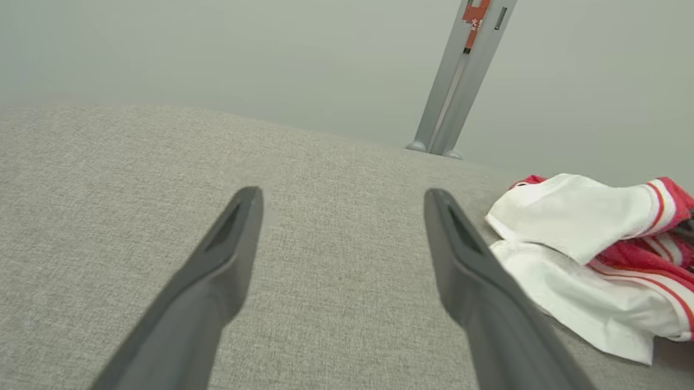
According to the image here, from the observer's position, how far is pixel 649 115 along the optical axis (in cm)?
73.6

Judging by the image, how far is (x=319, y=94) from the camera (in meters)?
0.725

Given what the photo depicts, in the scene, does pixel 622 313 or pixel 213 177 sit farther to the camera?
pixel 213 177

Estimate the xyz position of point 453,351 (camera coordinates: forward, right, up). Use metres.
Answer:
(0.230, 0.059, -0.088)

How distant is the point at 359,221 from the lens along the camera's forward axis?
12.00 inches

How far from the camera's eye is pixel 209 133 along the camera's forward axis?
37.6cm

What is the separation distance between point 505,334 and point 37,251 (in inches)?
10.14

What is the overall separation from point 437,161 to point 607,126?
0.506m

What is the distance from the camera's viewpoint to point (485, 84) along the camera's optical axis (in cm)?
70.7

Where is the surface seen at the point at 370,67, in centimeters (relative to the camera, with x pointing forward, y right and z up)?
(69.7, 4.1, 22.3)

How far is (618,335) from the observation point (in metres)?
0.263

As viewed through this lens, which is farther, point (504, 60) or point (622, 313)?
point (504, 60)

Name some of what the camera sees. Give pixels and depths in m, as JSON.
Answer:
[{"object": "garment", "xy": [586, 225], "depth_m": 0.282}, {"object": "grey post", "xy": [479, 20], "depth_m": 0.653}]

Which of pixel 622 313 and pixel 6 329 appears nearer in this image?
pixel 6 329

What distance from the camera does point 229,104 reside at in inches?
28.88

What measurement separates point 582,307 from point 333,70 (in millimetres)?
552

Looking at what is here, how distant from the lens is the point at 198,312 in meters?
0.071

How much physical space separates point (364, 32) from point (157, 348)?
673 mm
